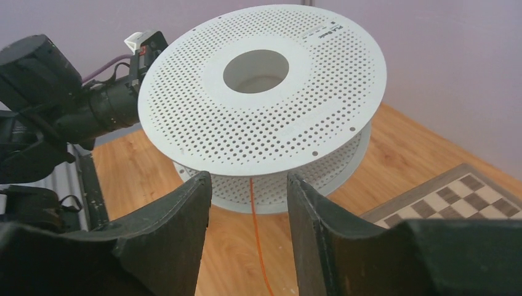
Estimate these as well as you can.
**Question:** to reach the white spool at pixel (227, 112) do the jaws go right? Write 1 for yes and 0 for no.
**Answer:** 0

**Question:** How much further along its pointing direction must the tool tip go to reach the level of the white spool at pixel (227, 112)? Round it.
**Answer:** 0.06 metres

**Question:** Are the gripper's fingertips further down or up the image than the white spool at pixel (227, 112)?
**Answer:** down

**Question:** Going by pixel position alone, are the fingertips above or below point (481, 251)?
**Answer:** above

